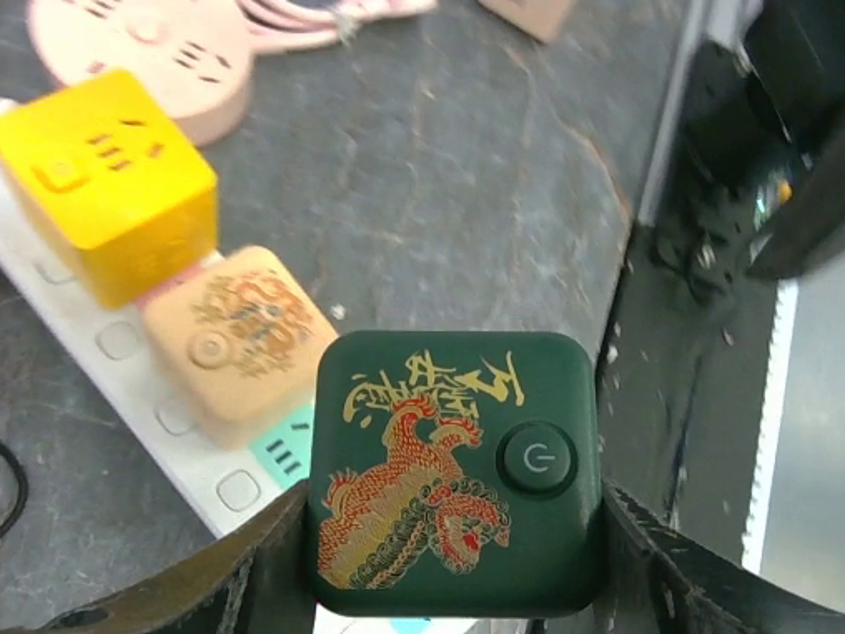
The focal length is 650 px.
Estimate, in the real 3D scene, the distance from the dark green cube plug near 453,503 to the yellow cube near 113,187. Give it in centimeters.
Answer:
about 19.8 cm
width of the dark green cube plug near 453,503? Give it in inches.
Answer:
about 2.2 in
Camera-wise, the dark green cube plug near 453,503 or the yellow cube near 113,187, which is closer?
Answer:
the dark green cube plug
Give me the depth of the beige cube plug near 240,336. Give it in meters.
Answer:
about 0.239 m
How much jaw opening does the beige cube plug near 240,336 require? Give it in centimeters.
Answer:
about 5.8 cm
